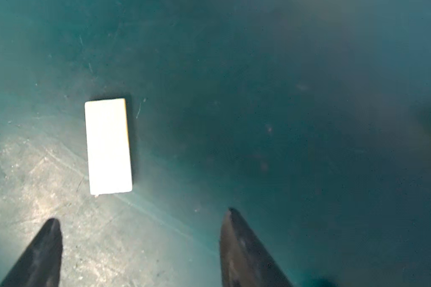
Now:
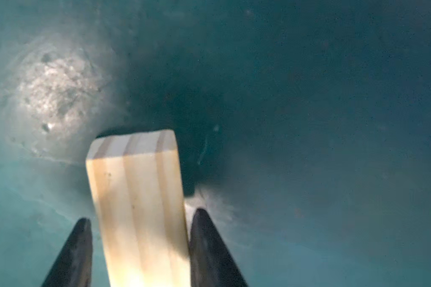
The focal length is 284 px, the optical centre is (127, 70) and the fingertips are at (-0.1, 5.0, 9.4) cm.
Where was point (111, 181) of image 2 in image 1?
[94, 114]
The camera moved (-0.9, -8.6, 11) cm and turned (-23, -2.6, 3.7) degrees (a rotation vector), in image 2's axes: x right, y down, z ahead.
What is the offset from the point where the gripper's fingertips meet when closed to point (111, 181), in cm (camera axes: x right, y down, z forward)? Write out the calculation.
Same point in image 1: (94, 114)
Lens distortion: small
With the camera's turn undone = (94, 114) rotated by (23, 2.6, -3.7) degrees = (106, 0)
Shift in y = 0 - 181 = -181 px
Pixels from centre = 0 - 70 = -70 px
Depth = (focal length * move down - pixels from centre * move ahead) / shift = (284 * (-8.6) - (-70) * 11) / (-181) = (-2442.4 - (-770)) / (-181) = -1672.4 / (-181) = 9.2 cm
Right of the camera ≈ -0.5 cm
Down from the camera ≈ 3.4 cm
Offset = (right, down, depth) - fingertips = (-0.5, 3.4, 9.2) - (-0.1, 5.0, 9.4) = (-0.4, -1.6, -0.2) cm
Would the fingertips close on that exact spot? maybe
